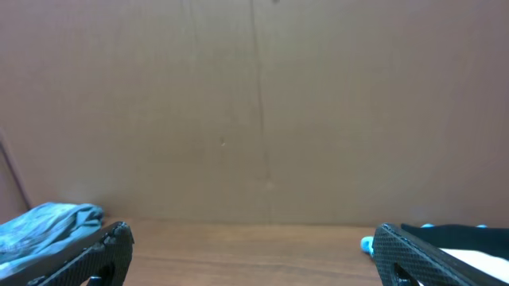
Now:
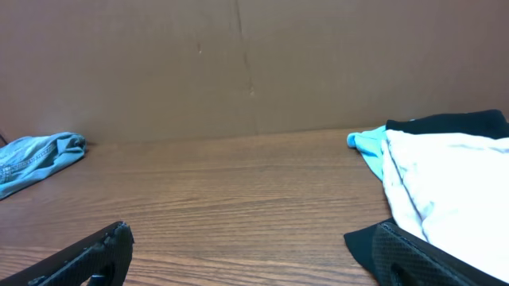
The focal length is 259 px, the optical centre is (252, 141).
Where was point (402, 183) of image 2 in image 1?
out of view
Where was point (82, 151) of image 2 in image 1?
[99, 224]
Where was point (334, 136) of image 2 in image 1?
[346, 235]
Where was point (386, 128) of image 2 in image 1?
hidden
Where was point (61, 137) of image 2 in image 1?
[82, 209]
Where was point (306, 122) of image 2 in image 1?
[319, 217]
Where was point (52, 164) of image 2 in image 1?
[68, 236]
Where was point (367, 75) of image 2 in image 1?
[379, 179]
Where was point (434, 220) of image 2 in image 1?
out of view
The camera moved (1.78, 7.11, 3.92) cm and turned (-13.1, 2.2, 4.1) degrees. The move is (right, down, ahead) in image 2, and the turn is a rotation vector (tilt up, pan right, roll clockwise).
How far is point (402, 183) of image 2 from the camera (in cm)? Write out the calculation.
Match in image 1: out of view, so can't triangulate
Estimated depth ≈ 35.5 cm
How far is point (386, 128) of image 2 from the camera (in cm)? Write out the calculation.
Match in image 1: hidden, so can't triangulate
Estimated depth ≈ 52.8 cm
